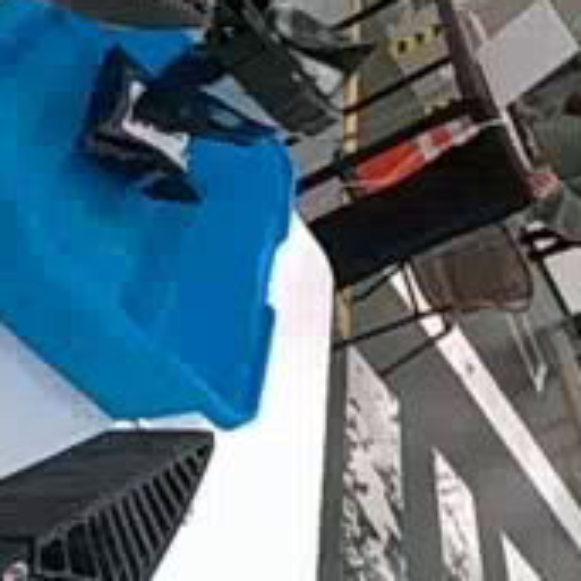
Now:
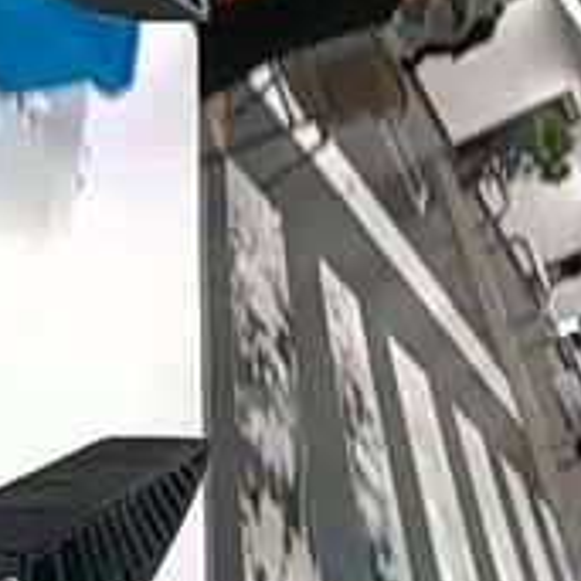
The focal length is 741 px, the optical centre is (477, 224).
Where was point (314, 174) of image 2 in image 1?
[436, 361]
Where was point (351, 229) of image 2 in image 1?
[472, 418]
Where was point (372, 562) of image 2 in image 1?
out of view
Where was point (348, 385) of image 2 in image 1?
out of view
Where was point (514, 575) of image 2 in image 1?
out of view
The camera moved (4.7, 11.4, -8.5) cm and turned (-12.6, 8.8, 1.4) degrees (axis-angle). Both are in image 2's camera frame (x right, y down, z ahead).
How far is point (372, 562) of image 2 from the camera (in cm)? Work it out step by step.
In image 1: out of view, so can't triangulate
Depth ≈ 250.9 cm
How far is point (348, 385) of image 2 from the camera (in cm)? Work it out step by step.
In image 1: out of view, so can't triangulate
Depth ≈ 302.5 cm
